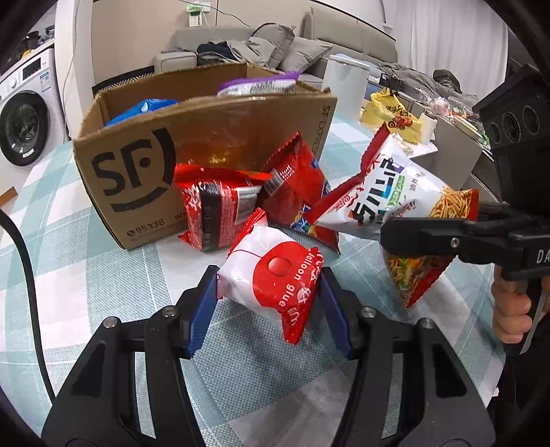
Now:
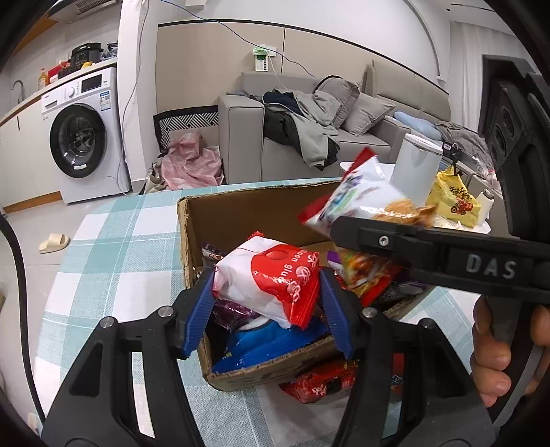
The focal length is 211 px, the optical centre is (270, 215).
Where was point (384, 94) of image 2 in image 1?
[324, 38]
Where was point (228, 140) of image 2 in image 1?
hidden
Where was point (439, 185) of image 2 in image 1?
[374, 103]
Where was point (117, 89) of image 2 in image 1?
[55, 68]
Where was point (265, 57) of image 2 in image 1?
[199, 13]
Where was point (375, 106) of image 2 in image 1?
[312, 47]
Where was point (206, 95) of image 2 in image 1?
[141, 57]
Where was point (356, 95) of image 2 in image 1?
[291, 38]
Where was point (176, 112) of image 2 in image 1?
[114, 80]
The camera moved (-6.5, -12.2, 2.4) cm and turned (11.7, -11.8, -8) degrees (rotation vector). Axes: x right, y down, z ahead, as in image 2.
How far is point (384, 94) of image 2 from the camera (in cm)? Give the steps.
In image 1: (324, 38)
Lens distortion: too large to triangulate
Depth by eye: about 156.7 cm
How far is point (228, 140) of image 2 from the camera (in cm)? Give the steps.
In image 1: hidden, so can't triangulate
Depth by eye: about 115.0 cm
